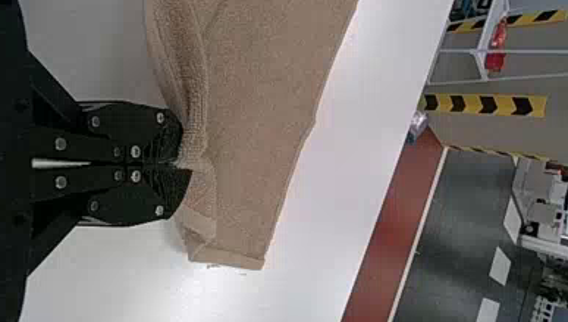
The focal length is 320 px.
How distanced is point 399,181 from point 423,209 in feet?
2.068

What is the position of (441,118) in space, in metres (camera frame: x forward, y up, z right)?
(2.377, 0.326, 1.201)

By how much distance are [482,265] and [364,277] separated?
372.0 cm

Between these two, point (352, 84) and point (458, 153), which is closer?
point (352, 84)

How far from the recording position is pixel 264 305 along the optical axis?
0.421m

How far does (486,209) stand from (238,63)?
519.1 centimetres

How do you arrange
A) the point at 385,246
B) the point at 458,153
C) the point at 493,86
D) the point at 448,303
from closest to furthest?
the point at 493,86 → the point at 385,246 → the point at 458,153 → the point at 448,303

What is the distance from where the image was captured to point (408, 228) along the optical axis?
266.3 cm

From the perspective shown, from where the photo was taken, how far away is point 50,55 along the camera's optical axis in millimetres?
233

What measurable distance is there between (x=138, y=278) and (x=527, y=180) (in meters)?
7.170

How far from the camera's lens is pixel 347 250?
1.759 ft

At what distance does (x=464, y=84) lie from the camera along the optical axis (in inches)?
82.98

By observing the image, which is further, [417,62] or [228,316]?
[417,62]

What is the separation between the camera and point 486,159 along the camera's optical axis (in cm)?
407.2

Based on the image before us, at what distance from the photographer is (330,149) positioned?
1.521 ft

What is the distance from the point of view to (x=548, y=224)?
6.696 m

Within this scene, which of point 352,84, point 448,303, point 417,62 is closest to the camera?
point 352,84

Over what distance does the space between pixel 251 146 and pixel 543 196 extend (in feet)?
23.502

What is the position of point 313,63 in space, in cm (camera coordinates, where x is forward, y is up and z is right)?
(39.9, 12.2, 3.7)

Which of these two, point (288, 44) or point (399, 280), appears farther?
point (399, 280)

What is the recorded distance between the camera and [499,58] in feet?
6.027

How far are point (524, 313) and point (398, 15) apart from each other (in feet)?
40.640

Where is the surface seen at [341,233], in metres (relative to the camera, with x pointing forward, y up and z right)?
(0.514, -0.117, 0.093)
